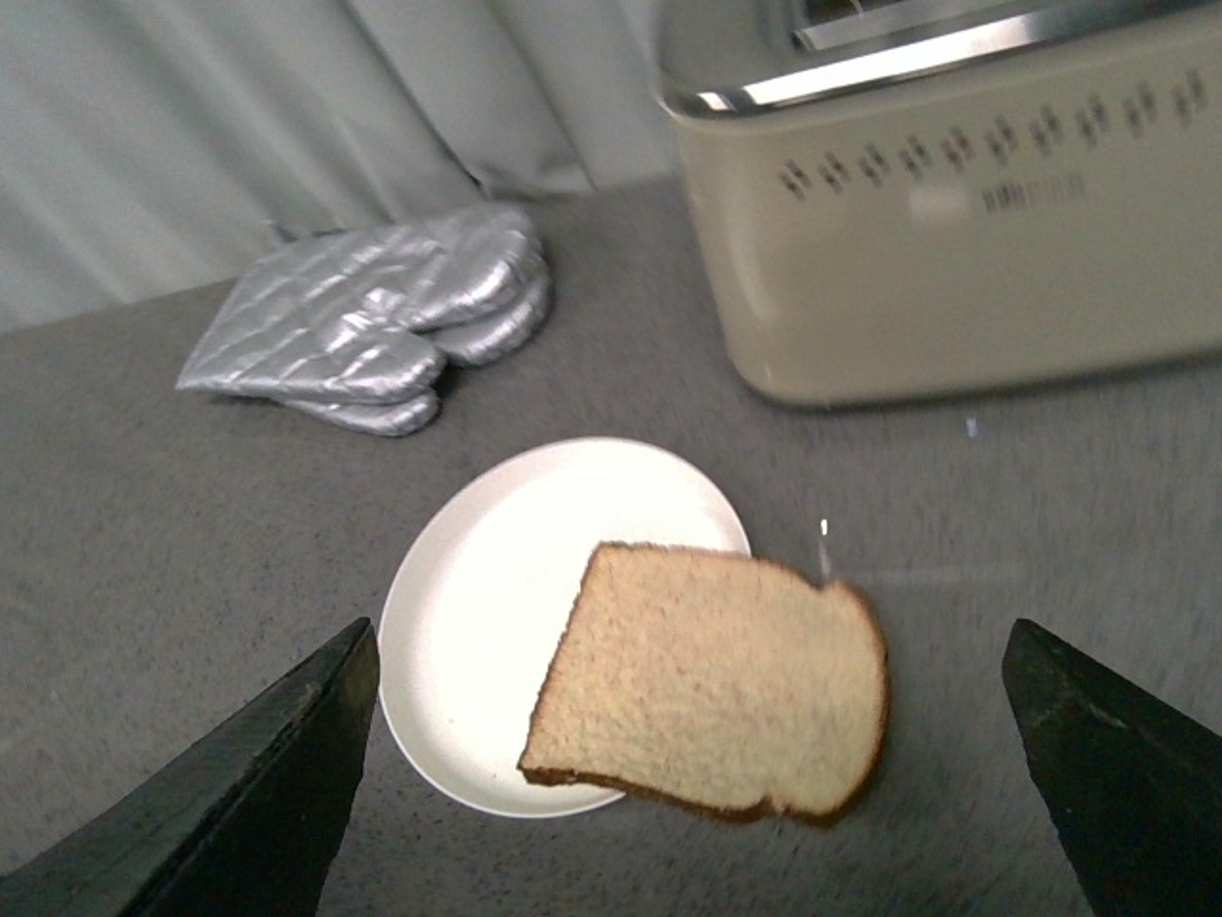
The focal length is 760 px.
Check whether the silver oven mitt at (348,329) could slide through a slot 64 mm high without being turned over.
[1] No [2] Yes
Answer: [2]
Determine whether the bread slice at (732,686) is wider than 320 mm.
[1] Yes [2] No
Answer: [2]
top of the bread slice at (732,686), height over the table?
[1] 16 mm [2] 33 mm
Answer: [2]
